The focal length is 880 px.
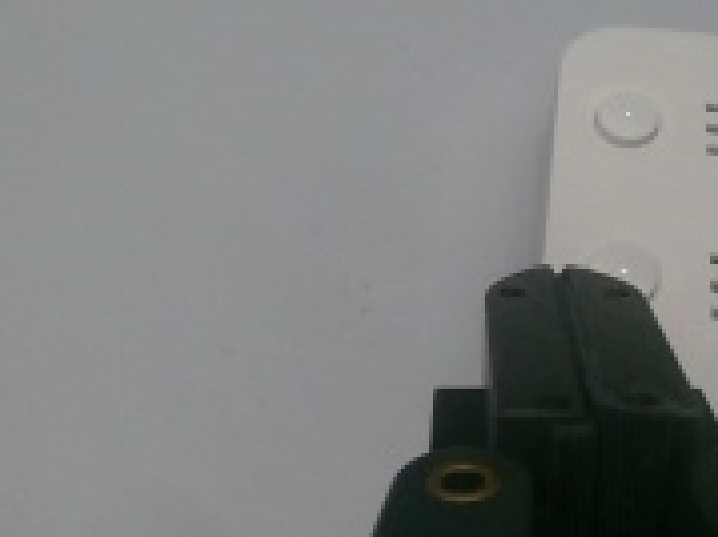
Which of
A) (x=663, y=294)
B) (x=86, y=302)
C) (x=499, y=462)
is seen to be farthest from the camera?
(x=86, y=302)

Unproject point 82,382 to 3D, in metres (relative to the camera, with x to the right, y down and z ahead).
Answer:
(-0.062, 0.026, 0.207)

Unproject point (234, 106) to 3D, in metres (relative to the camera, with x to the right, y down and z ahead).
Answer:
(-0.034, -0.045, 0.248)

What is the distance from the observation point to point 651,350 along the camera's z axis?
85mm

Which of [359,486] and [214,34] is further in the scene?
[214,34]

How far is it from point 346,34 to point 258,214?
2.66 inches

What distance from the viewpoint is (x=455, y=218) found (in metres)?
0.223

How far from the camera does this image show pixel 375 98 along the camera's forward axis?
246 mm

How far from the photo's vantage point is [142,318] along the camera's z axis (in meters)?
0.215

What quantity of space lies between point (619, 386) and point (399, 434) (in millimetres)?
119

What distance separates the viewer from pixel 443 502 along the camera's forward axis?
0.069 m

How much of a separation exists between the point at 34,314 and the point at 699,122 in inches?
6.41

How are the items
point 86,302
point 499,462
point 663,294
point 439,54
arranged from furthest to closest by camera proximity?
point 439,54
point 86,302
point 663,294
point 499,462

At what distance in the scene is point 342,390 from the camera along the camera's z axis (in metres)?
0.201

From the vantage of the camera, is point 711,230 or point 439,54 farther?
point 439,54

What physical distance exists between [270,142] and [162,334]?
0.202 feet

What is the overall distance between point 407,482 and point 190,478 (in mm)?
131

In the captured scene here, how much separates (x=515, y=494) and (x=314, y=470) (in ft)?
0.419

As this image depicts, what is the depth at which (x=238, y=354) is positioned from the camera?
0.208 meters

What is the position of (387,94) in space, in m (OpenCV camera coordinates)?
(0.009, -0.049, 0.247)

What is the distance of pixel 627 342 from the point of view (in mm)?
87

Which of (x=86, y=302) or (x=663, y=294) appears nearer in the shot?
(x=663, y=294)

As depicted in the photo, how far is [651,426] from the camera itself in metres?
0.074
